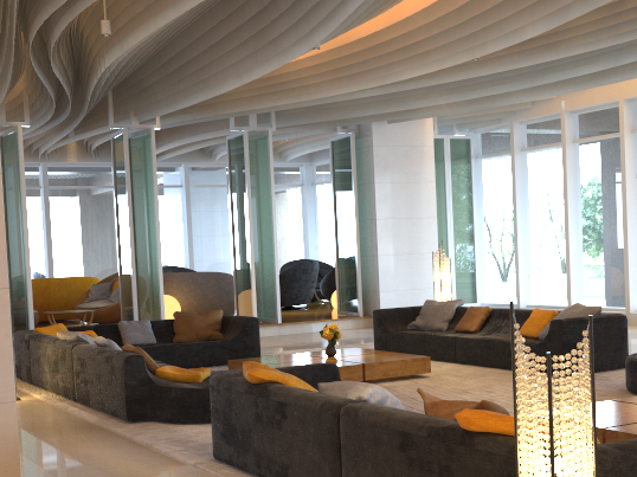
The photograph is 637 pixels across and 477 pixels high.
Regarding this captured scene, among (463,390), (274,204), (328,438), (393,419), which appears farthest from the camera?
(274,204)

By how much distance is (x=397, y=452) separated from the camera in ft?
15.9

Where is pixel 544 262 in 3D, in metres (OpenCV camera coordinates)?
(3.95, 0.41, 18.18)

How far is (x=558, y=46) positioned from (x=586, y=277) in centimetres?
602

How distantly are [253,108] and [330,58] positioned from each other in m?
2.27

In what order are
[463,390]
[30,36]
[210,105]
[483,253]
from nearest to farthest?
[463,390]
[30,36]
[210,105]
[483,253]

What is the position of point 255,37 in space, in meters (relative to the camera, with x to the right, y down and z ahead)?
(-0.70, -2.25, 12.01)

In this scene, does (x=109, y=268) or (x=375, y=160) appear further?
(x=109, y=268)

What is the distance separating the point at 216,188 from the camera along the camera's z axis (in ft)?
81.9

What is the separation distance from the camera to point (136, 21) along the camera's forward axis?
1033 centimetres

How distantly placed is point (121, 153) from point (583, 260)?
7.68 meters

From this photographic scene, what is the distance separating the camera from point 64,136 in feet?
63.8

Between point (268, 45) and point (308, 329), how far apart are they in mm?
6765

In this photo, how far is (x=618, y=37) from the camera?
11477 mm

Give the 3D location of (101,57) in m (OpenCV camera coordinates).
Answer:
(-2.38, -1.98, 11.87)

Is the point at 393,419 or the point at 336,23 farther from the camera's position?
the point at 336,23

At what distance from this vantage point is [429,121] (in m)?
18.6

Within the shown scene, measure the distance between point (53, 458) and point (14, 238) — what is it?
9229mm

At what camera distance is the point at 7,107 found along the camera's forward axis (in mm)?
17310

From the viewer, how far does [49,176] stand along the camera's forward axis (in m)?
23.2

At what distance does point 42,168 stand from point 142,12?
13.5 m

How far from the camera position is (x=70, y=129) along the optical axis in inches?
692

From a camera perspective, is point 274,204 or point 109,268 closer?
point 274,204
